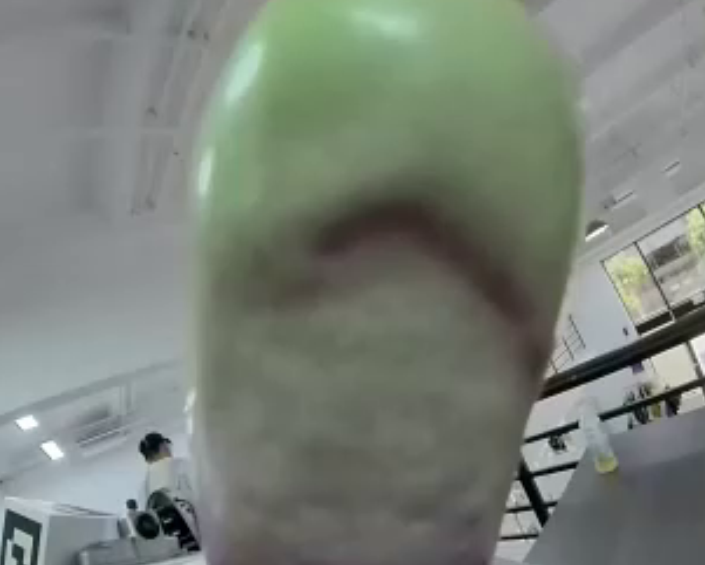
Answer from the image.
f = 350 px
Input: Is the spot at pixel (165,277) nearer to the camera than the spot at pixel (392,146), or the other way round?
(1) the spot at pixel (165,277)
(2) the spot at pixel (392,146)
Output: (2)
Input: Is the eggplant near (385,266) nearer to the camera than the spot at pixel (90,247), or the other way round?
(1) the eggplant near (385,266)
(2) the spot at pixel (90,247)
Output: (1)
Input: Is the spot at pixel (71,202) nearer to the camera than the spot at pixel (518,320), or the other way round?
(1) the spot at pixel (71,202)
(2) the spot at pixel (518,320)
Output: (2)
Input: Distance of the spot at pixel (80,223) from the lens?
(1) 2.42 m
(2) 4.59 m
Output: (1)
